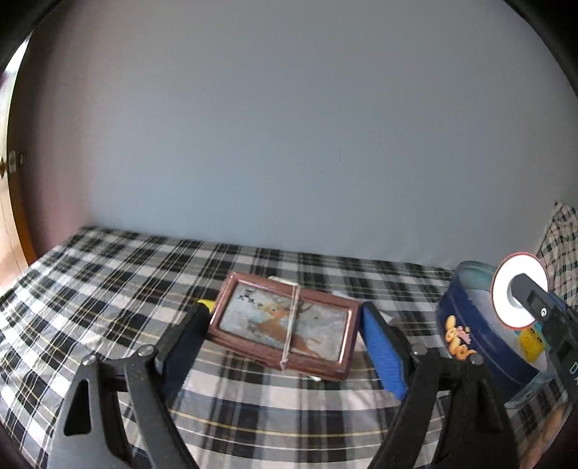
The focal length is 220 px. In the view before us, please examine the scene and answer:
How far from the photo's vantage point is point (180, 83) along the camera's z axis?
0.262 meters

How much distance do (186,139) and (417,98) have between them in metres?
0.389

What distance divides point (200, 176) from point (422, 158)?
1.235 ft

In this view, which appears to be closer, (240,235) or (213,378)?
(213,378)

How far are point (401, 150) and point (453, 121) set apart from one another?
0.138 metres

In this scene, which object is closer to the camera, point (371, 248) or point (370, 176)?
point (370, 176)

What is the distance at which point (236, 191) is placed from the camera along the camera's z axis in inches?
13.52

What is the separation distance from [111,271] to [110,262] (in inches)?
1.14

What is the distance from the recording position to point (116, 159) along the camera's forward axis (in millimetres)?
316

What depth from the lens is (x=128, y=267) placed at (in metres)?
0.274

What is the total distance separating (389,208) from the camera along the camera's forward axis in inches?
13.60

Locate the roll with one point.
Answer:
(504, 297)

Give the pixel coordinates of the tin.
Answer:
(466, 325)

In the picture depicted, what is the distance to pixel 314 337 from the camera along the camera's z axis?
9.5 centimetres

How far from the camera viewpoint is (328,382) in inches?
6.62

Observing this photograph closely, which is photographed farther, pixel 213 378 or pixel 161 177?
pixel 161 177

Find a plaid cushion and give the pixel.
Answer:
(562, 235)

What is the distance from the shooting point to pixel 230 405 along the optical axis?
0.455 ft

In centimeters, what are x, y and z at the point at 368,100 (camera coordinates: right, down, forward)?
(13.2, -22.6, 26.8)

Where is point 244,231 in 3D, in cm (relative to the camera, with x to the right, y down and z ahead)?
(-6.5, -2.5, 37.1)
